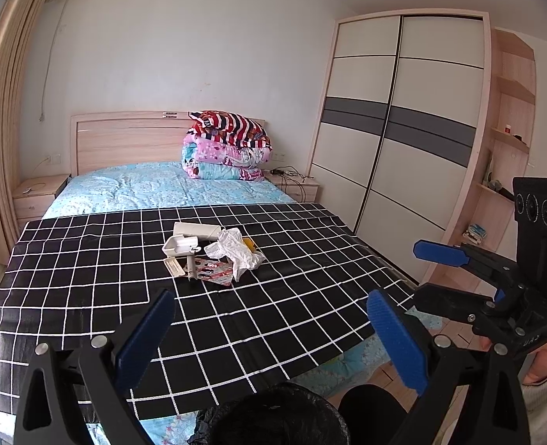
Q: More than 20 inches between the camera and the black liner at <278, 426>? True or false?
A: False.
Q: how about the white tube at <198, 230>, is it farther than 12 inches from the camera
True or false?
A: True.
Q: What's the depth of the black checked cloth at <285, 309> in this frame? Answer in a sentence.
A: The depth of the black checked cloth at <285, 309> is 13.2 inches.
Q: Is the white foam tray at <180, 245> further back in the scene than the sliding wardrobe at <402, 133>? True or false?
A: False.
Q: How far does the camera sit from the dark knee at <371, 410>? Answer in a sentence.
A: Along the camera's viewing axis, the dark knee at <371, 410> is 13.2 inches out.
